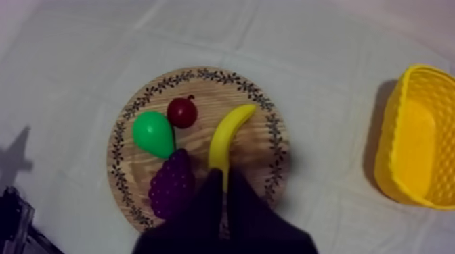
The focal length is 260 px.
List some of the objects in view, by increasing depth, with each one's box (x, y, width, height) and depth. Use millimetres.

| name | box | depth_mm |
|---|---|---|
| purple toy grapes | [148, 149, 47, 71] | 360 |
| green toy pear | [132, 111, 43, 48] | 376 |
| yellow plastic basket | [374, 65, 81, 145] | 391 |
| red toy cherry | [167, 95, 31, 33] | 397 |
| round wooden plate | [107, 67, 183, 165] | 408 |

